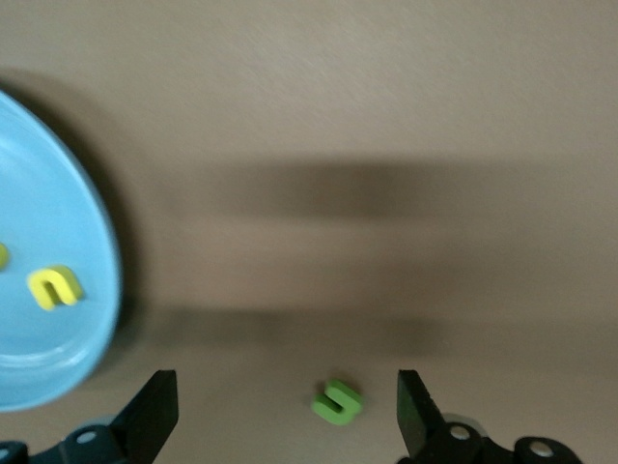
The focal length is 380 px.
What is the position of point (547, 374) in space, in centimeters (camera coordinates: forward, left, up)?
(21.1, -13.4, -7.9)

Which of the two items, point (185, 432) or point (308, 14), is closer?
point (308, 14)

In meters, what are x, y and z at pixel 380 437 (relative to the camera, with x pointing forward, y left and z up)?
(0.235, -0.044, -0.127)

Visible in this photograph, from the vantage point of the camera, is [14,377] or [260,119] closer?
[260,119]

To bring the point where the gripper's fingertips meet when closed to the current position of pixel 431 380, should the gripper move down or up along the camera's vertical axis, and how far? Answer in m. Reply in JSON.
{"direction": "down", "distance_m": 0.023}

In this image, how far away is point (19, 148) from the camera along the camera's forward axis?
19.5 cm

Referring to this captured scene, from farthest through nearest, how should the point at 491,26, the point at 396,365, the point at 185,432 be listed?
1. the point at 185,432
2. the point at 396,365
3. the point at 491,26

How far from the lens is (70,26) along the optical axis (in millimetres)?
181

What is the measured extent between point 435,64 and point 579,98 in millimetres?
67

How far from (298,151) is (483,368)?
16.1 cm

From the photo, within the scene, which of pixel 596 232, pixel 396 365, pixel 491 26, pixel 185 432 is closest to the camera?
pixel 491 26

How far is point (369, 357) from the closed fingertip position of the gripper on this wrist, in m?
0.07

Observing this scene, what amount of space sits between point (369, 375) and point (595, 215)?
0.481ft

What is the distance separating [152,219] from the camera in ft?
0.68

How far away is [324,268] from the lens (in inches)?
8.08

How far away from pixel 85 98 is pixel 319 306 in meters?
0.17

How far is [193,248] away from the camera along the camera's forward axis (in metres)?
0.21

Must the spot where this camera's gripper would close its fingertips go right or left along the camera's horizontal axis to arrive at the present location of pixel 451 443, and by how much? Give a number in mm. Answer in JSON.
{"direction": "right", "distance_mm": 48}

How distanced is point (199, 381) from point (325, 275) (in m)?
0.11

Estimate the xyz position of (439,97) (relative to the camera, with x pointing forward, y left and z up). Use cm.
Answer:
(17.5, -6.0, 6.5)

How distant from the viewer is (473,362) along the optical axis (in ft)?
0.70

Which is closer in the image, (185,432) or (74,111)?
(74,111)

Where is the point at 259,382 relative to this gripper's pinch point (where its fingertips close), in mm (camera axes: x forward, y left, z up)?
(67, 22, -28)

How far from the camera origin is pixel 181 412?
24.4cm

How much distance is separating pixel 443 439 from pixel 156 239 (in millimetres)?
172

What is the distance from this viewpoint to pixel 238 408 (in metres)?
0.24

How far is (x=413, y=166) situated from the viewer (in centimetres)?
18.5
